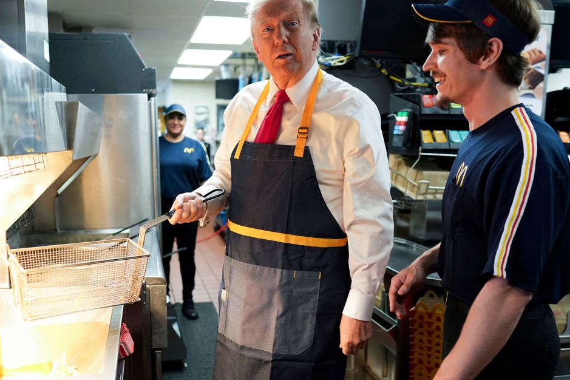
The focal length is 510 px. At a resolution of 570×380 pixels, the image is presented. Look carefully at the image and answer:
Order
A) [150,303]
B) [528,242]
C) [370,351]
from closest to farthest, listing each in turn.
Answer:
[528,242] < [150,303] < [370,351]

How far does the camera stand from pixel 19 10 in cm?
143

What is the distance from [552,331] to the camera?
4.66 ft

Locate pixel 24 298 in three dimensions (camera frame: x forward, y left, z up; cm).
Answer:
(133, 71, -30)

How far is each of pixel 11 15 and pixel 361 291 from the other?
1285mm

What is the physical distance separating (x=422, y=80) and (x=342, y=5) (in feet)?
2.28

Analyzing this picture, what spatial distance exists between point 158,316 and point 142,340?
4.3 inches

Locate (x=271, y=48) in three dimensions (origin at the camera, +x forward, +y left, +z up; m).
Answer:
(1.65, 0.04, 0.45)

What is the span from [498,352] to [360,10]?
2.45 metres

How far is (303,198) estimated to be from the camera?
159 centimetres

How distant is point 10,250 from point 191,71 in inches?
405

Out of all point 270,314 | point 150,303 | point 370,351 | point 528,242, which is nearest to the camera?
point 528,242

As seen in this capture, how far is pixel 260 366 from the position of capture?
5.24 ft

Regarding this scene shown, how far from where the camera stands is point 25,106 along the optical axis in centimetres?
86

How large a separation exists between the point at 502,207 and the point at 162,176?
3.66 metres

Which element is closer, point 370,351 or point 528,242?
point 528,242

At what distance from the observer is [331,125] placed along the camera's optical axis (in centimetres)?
161

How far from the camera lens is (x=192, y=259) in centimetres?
448

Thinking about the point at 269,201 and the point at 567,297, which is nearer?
the point at 269,201

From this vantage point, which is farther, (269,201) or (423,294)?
(423,294)

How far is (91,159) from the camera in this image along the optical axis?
2.87m

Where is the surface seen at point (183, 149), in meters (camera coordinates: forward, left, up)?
(4.63, 0.93, 0.37)

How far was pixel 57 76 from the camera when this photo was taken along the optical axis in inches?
119
